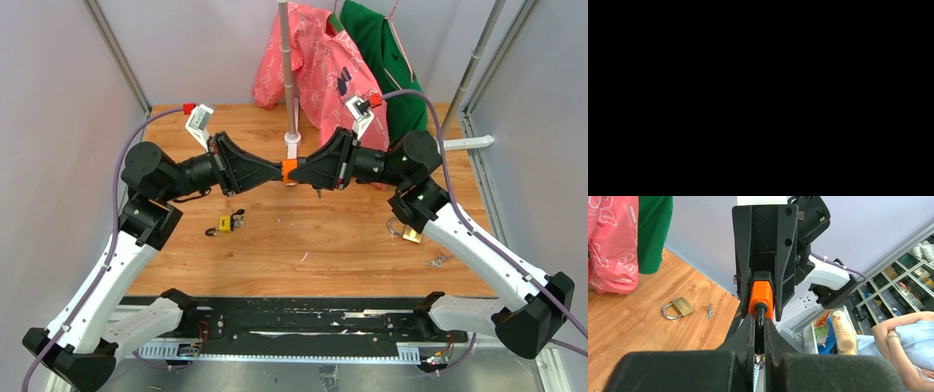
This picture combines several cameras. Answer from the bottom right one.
Q: the point at 590,286 vs the key at pixel 710,313, which is further away
A) the key at pixel 710,313 B) the point at 590,286
A: A
Q: Of the point at 848,302 and the point at 841,280, which one is farther from the camera?
A) the point at 848,302 B) the point at 841,280
A: A
Q: Distance of the point at 710,242 from the lens?
A) 81 cm B) 115 cm
A: A
Q: Work out how far the point at 927,334 is from the camera's viewpoint.
A) 97 cm B) 190 cm
A: A
Q: So how far away from us is the point at 743,285 in this picture?
A) 28 cm B) 17 cm
A: B
Q: Measure the point at 927,334 to the key at pixel 710,313, straight line.
A) 67 cm B) 40 cm C) 181 cm D) 110 cm
A: D
Q: how far away is the point at 613,329 from the camera in this shot
A) 13 cm B) 47 cm C) 25 cm
A: B
